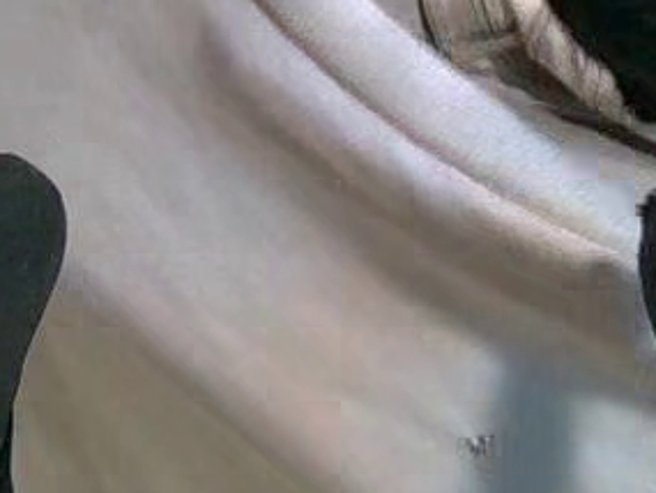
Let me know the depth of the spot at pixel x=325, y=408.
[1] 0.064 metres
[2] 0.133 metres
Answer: 2
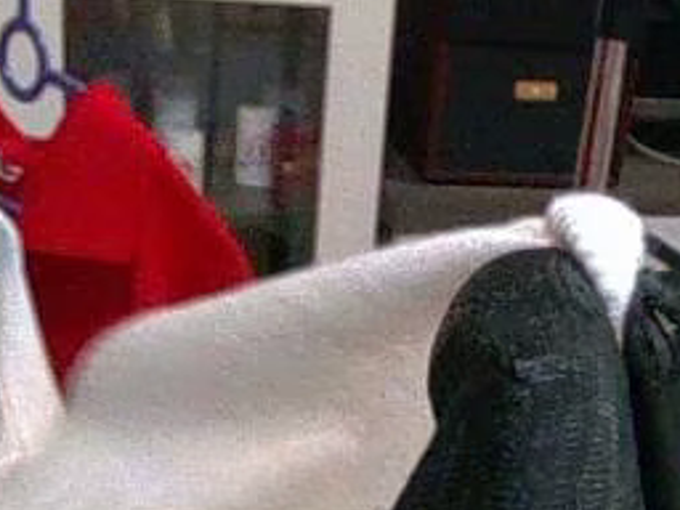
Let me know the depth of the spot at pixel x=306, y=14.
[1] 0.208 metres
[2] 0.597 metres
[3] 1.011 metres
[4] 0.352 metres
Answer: 3
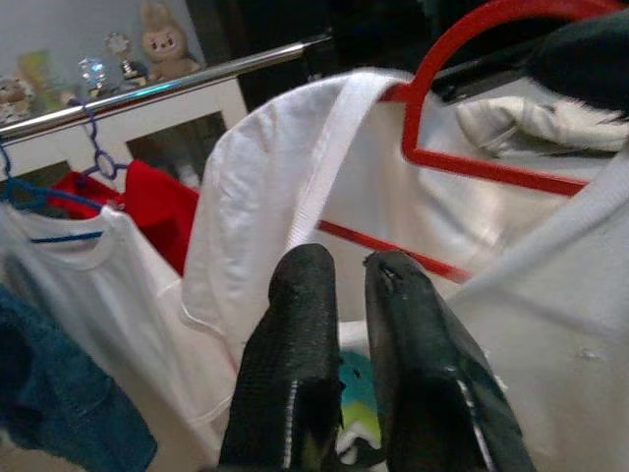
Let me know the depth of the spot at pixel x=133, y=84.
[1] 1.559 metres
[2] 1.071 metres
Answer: 2
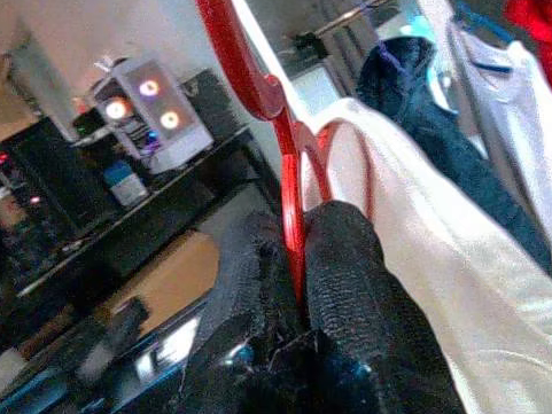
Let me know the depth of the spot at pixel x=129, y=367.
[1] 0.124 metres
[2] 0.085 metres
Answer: 1
